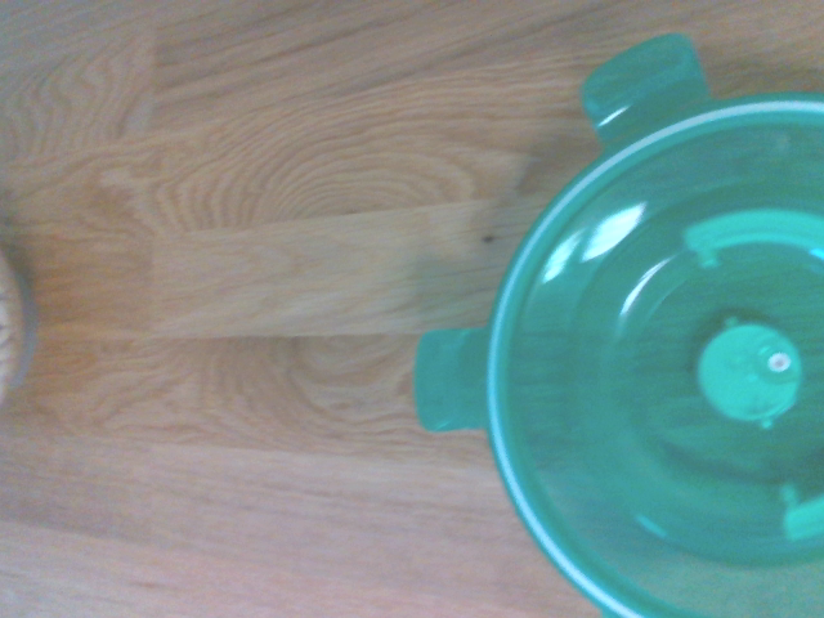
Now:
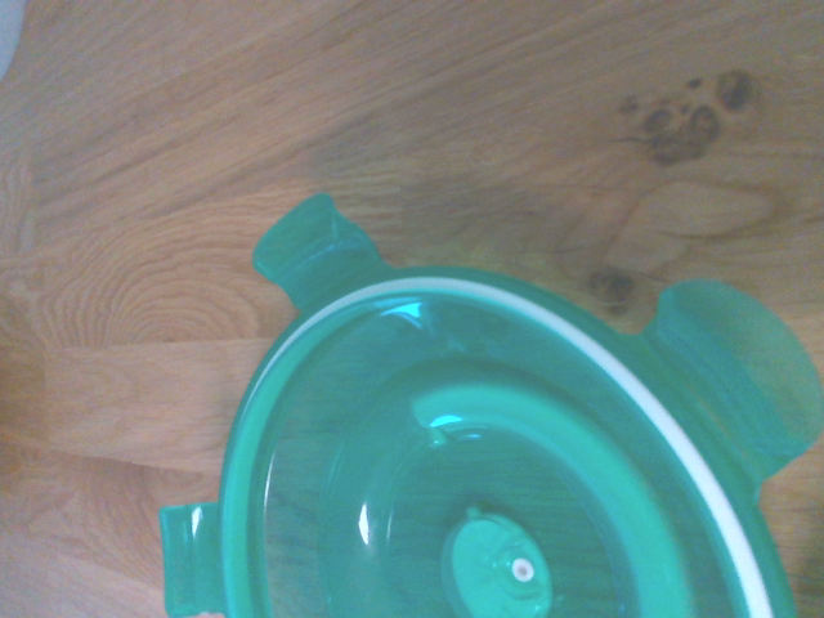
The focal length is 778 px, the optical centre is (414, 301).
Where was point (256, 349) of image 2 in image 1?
[472, 211]
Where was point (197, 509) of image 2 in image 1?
[462, 332]
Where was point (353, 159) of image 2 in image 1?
[615, 31]
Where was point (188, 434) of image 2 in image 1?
[369, 300]
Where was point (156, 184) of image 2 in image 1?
[345, 64]
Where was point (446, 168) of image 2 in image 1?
[727, 35]
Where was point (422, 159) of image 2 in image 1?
[701, 28]
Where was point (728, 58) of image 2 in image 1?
out of view
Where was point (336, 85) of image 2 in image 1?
out of view
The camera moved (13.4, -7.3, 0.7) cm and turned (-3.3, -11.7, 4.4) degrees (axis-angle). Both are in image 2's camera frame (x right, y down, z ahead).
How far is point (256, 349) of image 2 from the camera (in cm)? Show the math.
In image 1: (472, 211)
Lens distortion: small
With the camera's turn undone = (472, 211) rotated by (3.3, 11.7, -4.4) degrees = (628, 150)
Shift in x = 628 - 256 = 372 px
Pixels from centre = 628 - 414 = 214 px
Depth = (focal length · move right - pixels from centre · move ahead) / shift = (778 · 13.4 - 214 · 0.7) / 372 = (10425.2 - 149.8) / 372 = 10275.4 / 372 = 27.6 cm
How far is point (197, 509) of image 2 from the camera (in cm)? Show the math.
In image 1: (462, 332)
Lens distortion: small
With the camera's turn undone = (462, 332) rotated by (3.3, 11.7, -4.4) degrees = (626, 277)
Shift in x = 626 - 197 = 429 px
Pixels from centre = 626 - 414 = 212 px
Depth = (focal length · move right - pixels from centre · move ahead) / shift = (778 · 13.4 - 212 · 0.7) / 429 = (10425.2 - 148.4) / 429 = 10276.8 / 429 = 24.0 cm
